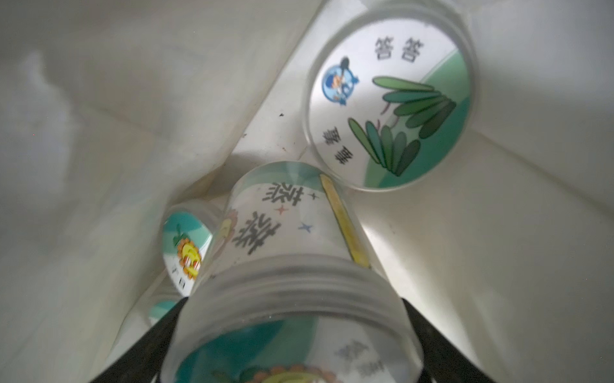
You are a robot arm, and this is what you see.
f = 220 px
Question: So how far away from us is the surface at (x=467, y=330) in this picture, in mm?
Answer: 161 millimeters.

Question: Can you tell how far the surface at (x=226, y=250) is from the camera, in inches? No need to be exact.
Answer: 3 inches.

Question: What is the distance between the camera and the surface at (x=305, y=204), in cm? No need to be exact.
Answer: 9 centimeters.

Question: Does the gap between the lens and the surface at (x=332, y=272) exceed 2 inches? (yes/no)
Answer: Yes.

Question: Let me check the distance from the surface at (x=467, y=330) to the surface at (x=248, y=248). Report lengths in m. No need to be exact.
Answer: 0.18 meters.

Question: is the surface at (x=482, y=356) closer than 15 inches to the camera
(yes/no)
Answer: Yes.

